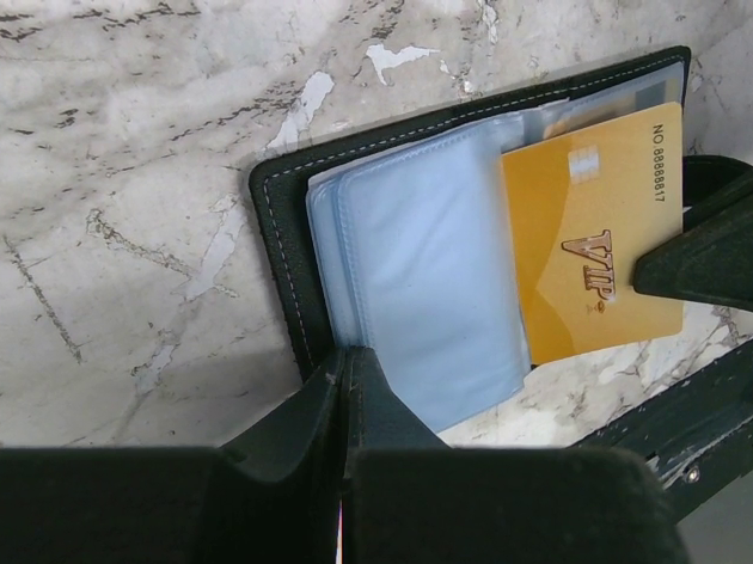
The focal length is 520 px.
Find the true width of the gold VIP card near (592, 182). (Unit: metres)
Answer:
around 0.052 metres
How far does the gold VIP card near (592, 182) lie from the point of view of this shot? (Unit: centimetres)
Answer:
around 15.5 centimetres
